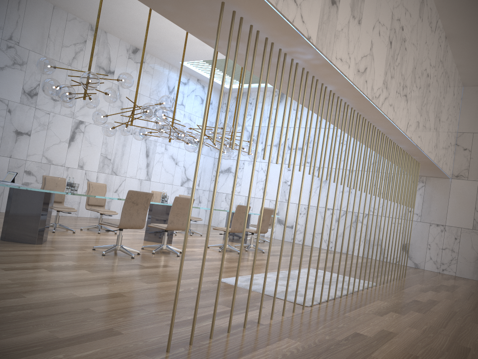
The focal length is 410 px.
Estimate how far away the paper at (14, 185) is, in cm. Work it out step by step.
Opposite edges: (3, 184), (26, 185)
Actual size ≈ 29.9 cm
Size in the image = √((26 − 3)² + (185 − 184)²) = 23 px
Depth = focal length × actual size / size in the image = 410 × 29.9 / 23 = 533.0 cm
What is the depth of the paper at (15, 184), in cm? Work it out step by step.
Opposite edges: (0, 184), (27, 185)
Actual size ≈ 36.5 cm
Size in the image = √((27 − 0)² + (185 − 184)²) = 27 px
Depth = focal length × actual size / size in the image = 410 × 36.5 / 27 = 554.3 cm
